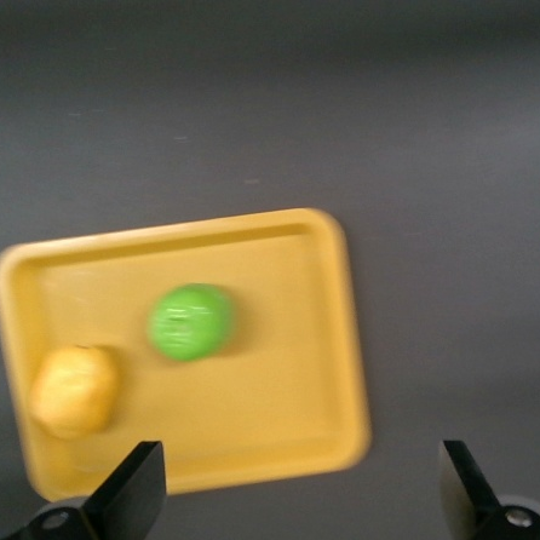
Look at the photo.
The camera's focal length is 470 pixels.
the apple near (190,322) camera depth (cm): 43.1
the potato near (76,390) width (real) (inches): 3.0
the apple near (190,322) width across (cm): 8.0
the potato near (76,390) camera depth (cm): 43.1
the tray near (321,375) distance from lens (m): 0.489
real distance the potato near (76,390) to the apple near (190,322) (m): 0.124
